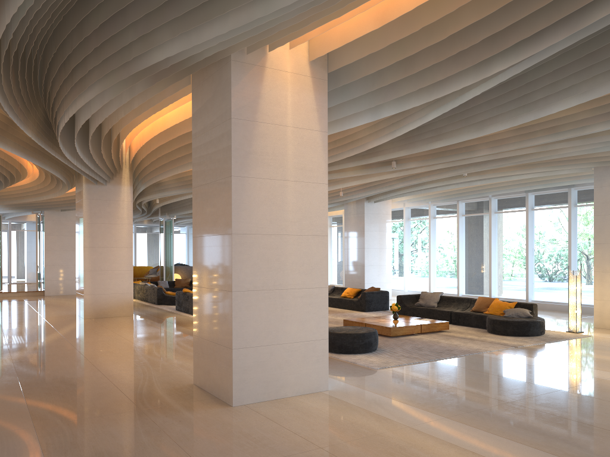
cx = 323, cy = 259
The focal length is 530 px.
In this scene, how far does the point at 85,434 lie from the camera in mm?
4861

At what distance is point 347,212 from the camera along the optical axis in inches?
772

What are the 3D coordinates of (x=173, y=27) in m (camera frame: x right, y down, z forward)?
(-1.34, -2.07, 4.70)

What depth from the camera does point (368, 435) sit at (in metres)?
4.79

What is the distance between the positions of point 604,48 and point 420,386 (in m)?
4.36

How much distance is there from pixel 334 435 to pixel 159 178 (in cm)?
990

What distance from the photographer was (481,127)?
8122 mm

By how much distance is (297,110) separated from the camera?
20.2 feet

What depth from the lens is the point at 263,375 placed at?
5918 millimetres

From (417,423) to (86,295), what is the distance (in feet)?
36.7

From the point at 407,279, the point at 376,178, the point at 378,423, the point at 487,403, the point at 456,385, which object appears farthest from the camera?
the point at 407,279

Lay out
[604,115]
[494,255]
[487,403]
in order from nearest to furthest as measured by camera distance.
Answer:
[487,403], [604,115], [494,255]

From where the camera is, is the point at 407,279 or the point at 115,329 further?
the point at 407,279

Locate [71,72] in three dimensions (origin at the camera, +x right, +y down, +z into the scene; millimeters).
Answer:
(-3017, -2236, 6321)

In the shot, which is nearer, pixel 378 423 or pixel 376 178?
pixel 378 423

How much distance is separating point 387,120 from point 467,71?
2.54 m

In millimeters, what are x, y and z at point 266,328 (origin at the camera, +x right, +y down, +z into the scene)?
(-637, 785, 5934)

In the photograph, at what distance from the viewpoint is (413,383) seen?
22.1 feet

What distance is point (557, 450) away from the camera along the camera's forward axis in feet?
14.5

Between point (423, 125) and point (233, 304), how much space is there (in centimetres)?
501

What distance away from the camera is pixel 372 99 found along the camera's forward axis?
22.7ft

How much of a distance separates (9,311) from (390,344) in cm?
1219

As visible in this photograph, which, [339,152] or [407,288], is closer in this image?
[339,152]
